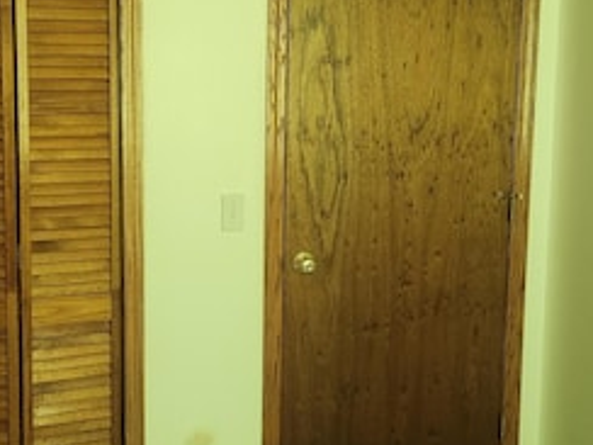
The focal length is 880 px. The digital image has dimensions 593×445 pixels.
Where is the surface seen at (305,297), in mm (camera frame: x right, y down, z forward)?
(25, 231, 2741)

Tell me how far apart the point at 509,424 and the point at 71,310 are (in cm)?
148

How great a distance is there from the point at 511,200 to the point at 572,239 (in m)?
0.22

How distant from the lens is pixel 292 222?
8.83ft

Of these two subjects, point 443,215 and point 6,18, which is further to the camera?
point 443,215

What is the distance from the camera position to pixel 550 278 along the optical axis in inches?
115

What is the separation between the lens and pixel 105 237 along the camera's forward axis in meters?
2.54

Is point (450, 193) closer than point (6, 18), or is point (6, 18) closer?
point (6, 18)

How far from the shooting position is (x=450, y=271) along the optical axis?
2851 mm

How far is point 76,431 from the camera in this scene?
259 cm

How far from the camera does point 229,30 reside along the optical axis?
8.40ft

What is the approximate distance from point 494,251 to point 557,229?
215mm

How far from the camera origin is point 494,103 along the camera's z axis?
9.21ft

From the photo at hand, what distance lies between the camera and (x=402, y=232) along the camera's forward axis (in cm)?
279

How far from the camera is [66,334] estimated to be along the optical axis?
100 inches

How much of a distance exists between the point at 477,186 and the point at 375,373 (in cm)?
68

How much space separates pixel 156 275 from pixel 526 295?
1.21 metres

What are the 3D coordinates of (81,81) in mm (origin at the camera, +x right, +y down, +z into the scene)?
(-604, -396, 2450)

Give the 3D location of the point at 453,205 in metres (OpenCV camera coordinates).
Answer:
(0.50, -0.06, 2.82)

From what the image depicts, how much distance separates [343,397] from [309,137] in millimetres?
831
